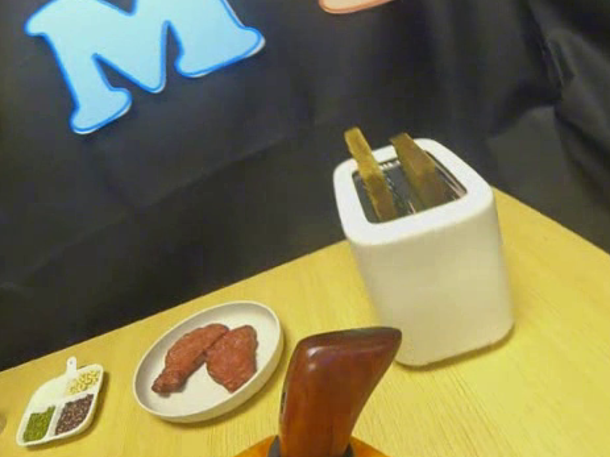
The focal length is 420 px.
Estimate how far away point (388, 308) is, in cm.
33.7
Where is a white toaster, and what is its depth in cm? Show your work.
Pixel: (427, 242)
Edges: (359, 270), (499, 229)
Apparent span = √((499 - 359)² + (270 - 229)²) = 146 px
Physical span ≈ 11.2 cm
Distance from the camera = focal length · physical span / apparent span = 420 · 11.2 / 146 = 32.2 cm
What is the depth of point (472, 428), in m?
0.302
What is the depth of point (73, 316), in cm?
74.2
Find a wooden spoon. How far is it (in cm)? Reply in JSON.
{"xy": [324, 427], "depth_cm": 10.5}
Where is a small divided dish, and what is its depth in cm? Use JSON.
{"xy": [61, 407], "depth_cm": 50.8}
